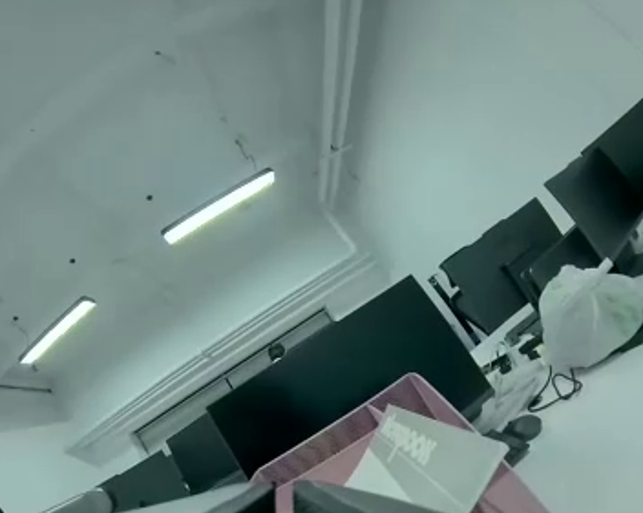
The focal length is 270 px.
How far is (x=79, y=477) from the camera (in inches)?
79.92

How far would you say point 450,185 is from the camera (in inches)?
91.09

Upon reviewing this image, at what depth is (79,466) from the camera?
2.163 meters

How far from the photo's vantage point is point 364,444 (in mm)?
358

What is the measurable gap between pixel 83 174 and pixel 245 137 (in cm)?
154.9

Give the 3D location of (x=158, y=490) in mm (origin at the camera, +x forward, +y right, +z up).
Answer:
(668, -609, -834)

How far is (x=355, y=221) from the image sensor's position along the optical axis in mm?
4150

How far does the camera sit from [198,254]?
3.407 metres

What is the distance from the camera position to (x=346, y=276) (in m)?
3.687

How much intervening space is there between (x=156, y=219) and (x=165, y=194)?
0.312m

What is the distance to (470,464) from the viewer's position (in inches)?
4.26

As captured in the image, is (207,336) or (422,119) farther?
(207,336)

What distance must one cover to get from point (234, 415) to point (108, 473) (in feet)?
14.229

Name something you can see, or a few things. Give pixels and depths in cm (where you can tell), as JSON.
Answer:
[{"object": "organizer", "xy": [537, 512]}, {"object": "notebook", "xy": [422, 459], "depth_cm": 15.2}]

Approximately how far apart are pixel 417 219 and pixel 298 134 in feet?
5.276

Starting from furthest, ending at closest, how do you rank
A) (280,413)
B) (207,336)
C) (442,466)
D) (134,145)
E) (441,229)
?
(207,336) → (441,229) → (134,145) → (280,413) → (442,466)

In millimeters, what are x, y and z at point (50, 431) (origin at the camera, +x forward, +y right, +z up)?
(2181, -3711, -2116)

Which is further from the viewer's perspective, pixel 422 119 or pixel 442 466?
pixel 422 119
